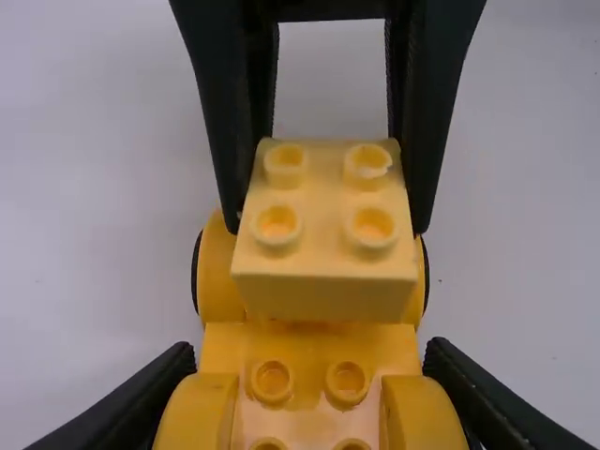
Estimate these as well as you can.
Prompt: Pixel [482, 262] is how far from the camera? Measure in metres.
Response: 0.13

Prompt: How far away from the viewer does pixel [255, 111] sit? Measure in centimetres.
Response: 10

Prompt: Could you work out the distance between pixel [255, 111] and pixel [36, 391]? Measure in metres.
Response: 0.10

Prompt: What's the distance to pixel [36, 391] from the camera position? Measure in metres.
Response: 0.10

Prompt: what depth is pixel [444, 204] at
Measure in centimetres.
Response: 14

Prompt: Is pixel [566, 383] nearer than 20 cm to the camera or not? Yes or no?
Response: yes

